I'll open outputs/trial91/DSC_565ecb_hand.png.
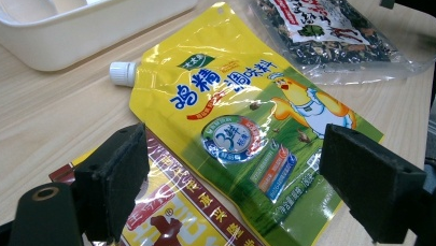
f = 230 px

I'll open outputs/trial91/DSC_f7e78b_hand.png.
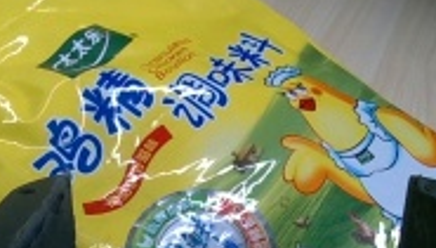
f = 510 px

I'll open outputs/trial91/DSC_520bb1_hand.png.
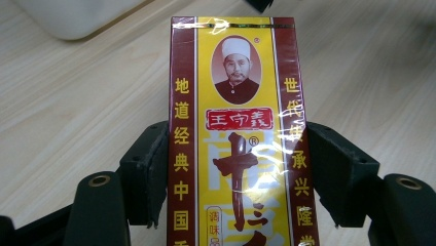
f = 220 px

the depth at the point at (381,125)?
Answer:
Along the camera's viewing axis, the point at (381,125) is 16.3 cm out.
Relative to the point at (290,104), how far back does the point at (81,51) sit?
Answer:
The distance from the camera to the point at (81,51) exceeds that to the point at (290,104) by 10.2 cm.
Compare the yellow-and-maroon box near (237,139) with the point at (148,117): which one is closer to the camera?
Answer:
Depth-wise, of the yellow-and-maroon box near (237,139) and the point at (148,117), the nearer is the yellow-and-maroon box near (237,139).
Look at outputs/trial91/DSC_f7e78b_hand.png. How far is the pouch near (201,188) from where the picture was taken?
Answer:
The image puts the pouch near (201,188) at a depth of 15.7 cm.
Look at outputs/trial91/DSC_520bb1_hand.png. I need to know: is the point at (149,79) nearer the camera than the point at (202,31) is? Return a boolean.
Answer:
False
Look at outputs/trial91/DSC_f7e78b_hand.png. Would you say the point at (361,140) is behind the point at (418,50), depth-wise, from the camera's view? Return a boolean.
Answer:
False
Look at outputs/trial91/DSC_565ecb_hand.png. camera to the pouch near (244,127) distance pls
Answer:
From the lens, the pouch near (244,127) is about 16.7 cm away.
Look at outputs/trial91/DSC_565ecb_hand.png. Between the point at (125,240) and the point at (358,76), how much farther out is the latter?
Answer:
Relative to the camera, the point at (358,76) is deeper than the point at (125,240) by 14.8 cm.
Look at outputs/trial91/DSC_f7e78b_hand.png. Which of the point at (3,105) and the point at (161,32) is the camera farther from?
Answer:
Comparing how far the point at (3,105) and the point at (161,32) are from the camera, the farther is the point at (161,32).
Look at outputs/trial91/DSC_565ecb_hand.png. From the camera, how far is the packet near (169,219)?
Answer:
The estimated depth of the packet near (169,219) from the camera is 11.8 cm.
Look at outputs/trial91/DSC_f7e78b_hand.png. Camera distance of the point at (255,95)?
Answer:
The camera's distance to the point at (255,95) comes out to 18.1 cm.
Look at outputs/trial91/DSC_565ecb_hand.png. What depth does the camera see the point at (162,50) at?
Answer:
Relative to the camera, the point at (162,50) sits at a depth of 22.2 cm.
